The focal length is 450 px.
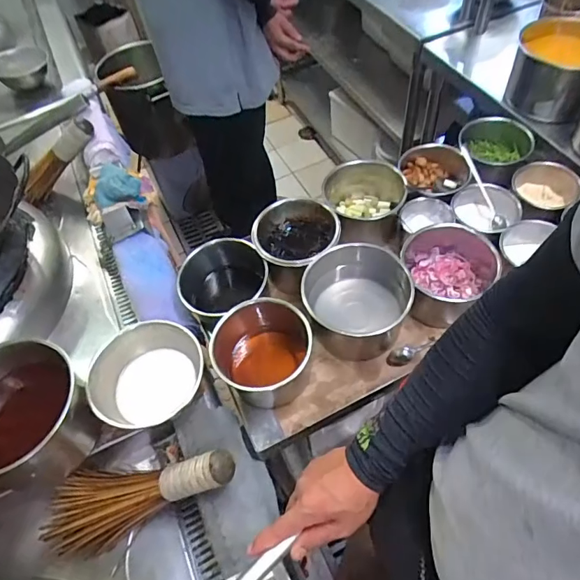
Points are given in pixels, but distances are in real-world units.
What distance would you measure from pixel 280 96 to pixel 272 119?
0.594ft

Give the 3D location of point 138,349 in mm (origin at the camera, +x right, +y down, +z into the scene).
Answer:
(-240, 93, 714)

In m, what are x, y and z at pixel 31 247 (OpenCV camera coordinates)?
(-0.513, -0.084, 0.895)

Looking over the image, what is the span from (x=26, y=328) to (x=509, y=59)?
4.512 ft

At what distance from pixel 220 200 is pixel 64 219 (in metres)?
0.572

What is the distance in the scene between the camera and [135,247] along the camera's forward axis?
2.915 ft

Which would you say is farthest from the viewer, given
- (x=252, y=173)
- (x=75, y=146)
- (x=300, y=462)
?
(x=252, y=173)

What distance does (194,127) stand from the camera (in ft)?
4.083

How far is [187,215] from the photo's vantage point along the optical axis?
1959 mm

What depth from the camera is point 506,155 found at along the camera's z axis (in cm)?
94.1

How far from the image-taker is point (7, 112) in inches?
56.80

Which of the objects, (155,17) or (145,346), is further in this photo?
(155,17)

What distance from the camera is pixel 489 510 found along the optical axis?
0.352 m

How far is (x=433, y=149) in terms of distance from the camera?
3.005 feet

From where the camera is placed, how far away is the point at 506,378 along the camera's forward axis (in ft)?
1.446

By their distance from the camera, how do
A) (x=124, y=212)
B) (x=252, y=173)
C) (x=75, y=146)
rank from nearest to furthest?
(x=124, y=212) → (x=75, y=146) → (x=252, y=173)

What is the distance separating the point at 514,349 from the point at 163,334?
51.3 cm

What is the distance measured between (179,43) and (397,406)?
3.409 ft

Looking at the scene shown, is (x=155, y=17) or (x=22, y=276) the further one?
(x=155, y=17)

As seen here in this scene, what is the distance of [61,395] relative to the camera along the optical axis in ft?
2.310

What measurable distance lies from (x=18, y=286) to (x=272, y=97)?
1898 millimetres

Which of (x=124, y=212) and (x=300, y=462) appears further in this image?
(x=300, y=462)

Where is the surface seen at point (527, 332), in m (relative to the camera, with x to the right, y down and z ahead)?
(0.217, 0.039, 0.412)
